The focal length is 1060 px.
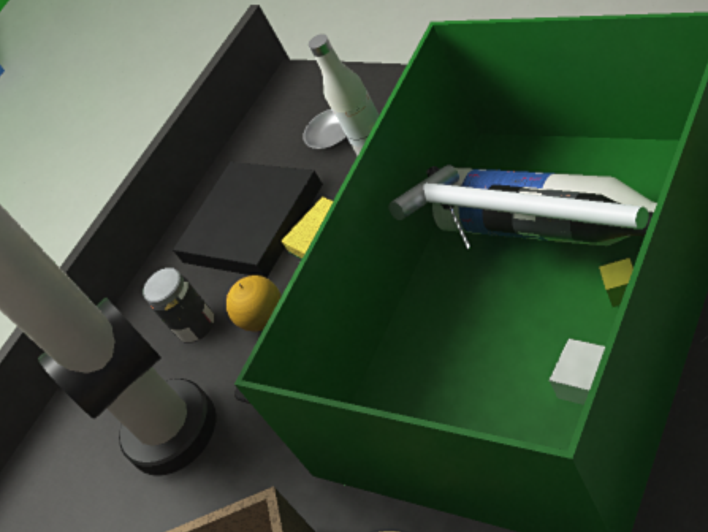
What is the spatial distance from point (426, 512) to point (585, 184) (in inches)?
17.89

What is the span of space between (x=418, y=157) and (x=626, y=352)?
19.68 inches

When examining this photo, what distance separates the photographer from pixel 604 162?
1485mm

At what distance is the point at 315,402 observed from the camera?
1.13 m

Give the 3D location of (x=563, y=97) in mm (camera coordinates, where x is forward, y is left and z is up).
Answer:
(1480, -288, 233)

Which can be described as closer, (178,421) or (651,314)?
(651,314)

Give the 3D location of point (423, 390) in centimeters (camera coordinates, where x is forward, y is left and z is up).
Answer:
(136.1, -8.9, -15.9)

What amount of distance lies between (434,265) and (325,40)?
361 mm

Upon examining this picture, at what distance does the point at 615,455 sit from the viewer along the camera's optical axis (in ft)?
3.53

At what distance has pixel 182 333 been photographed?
5.108 ft

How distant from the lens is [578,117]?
1.50 metres

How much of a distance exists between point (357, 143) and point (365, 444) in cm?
61.2

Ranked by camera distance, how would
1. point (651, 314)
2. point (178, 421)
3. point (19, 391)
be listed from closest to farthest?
point (651, 314) < point (178, 421) < point (19, 391)

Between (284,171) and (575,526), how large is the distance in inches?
31.32

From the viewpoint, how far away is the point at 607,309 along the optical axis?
1.33 m

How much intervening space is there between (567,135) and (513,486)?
627 millimetres

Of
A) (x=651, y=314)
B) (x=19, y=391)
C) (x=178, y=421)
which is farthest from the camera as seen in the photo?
(x=19, y=391)

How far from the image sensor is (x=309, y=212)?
1612 mm

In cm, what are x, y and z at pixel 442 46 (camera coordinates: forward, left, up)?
(149.5, -12.4, 30.8)

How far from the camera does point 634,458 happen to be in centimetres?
112.8

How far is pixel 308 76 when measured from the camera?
188.9 cm
